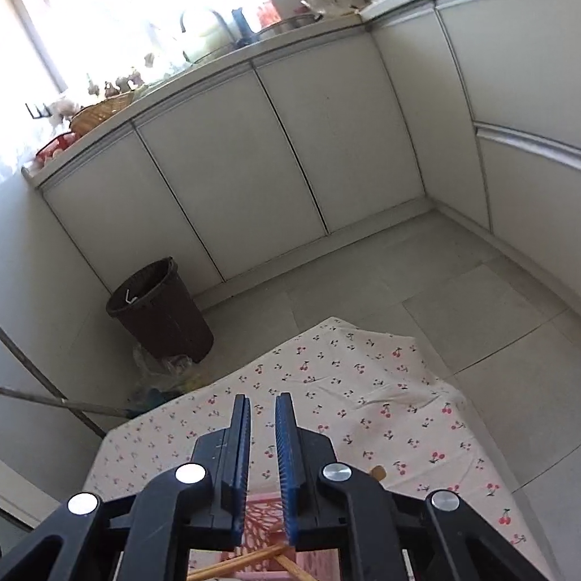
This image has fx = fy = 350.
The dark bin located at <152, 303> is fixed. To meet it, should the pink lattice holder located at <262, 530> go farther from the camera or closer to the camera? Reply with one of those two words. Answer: Farther
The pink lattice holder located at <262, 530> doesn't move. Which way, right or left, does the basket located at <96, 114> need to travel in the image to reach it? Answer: Right
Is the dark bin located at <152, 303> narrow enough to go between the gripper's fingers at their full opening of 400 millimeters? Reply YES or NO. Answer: YES
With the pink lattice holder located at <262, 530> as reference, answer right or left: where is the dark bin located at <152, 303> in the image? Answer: Left
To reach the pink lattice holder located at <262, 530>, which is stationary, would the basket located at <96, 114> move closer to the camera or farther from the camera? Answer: Closer
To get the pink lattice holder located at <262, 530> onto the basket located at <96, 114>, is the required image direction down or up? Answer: Up
